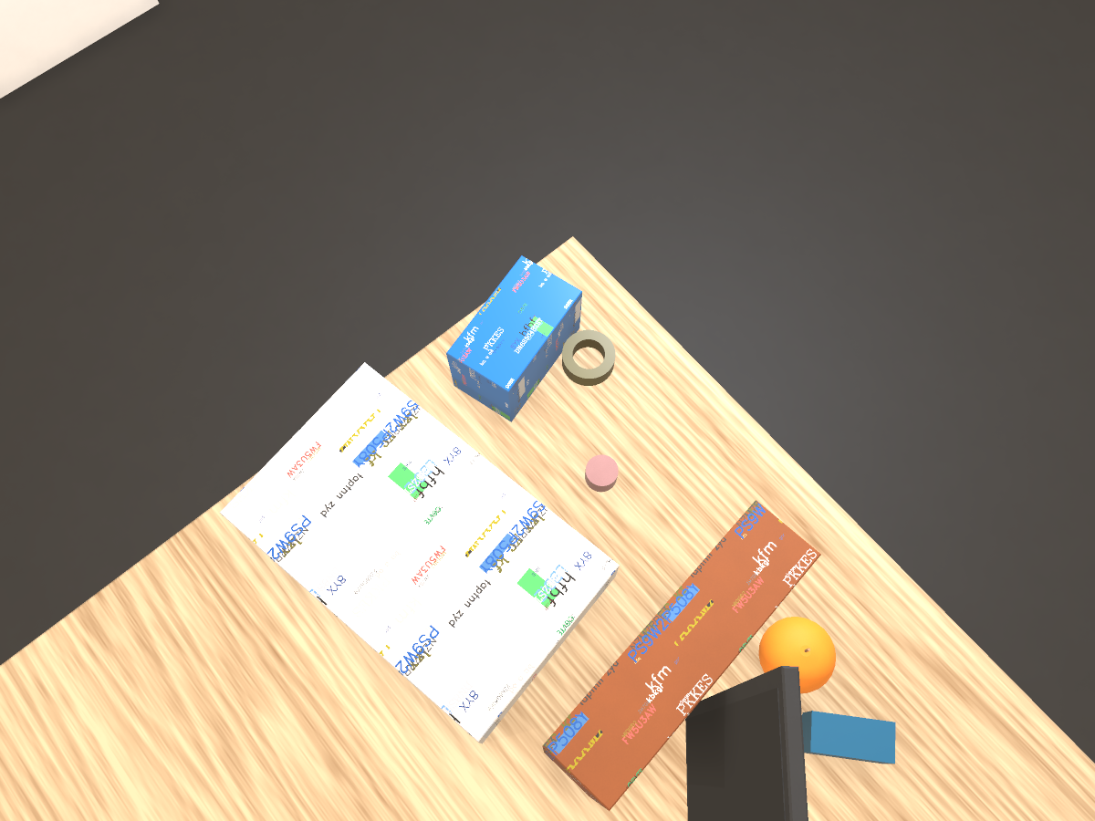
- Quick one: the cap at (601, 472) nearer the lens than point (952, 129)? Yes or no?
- yes
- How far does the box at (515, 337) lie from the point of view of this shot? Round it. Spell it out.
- eighty-seven centimetres
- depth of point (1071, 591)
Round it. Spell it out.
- one hundred fifty-three centimetres
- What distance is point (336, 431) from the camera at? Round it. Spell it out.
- eighty-seven centimetres
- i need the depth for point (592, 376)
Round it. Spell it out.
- ninety-two centimetres
